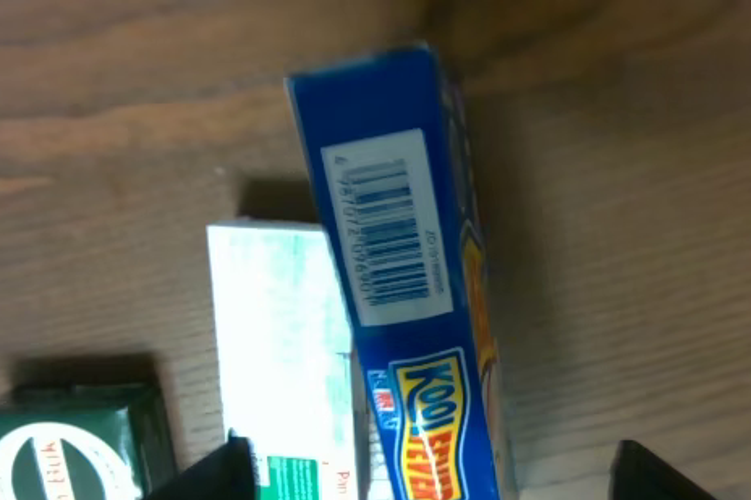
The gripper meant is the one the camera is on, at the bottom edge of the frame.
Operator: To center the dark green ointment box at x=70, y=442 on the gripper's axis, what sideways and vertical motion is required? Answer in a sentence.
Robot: The in-plane displacement from the gripper axis to the dark green ointment box at x=70, y=442 amounts to 134 mm left and 60 mm down.
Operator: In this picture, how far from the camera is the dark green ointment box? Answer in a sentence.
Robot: In camera coordinates, the dark green ointment box has a depth of 192 mm.
